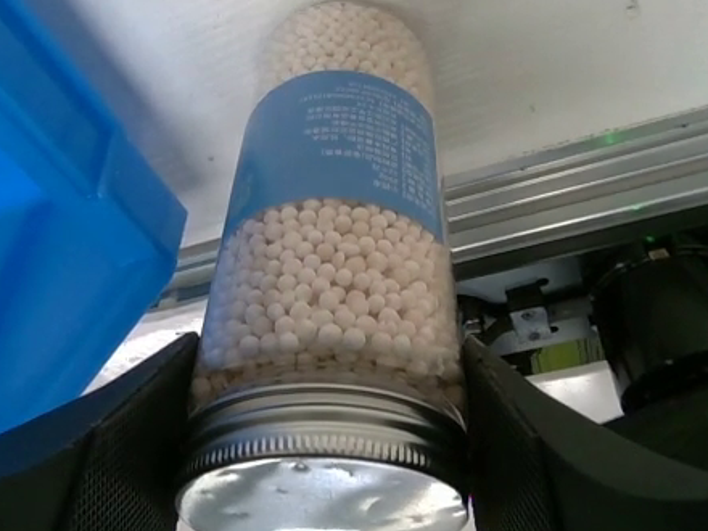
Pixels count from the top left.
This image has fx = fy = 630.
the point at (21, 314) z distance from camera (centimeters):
21.7
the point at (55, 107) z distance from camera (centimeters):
18.5
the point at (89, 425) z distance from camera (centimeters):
9.1
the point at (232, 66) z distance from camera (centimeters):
22.2
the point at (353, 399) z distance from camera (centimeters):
10.7
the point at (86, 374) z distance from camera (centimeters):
19.8
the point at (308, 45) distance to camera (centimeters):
18.6
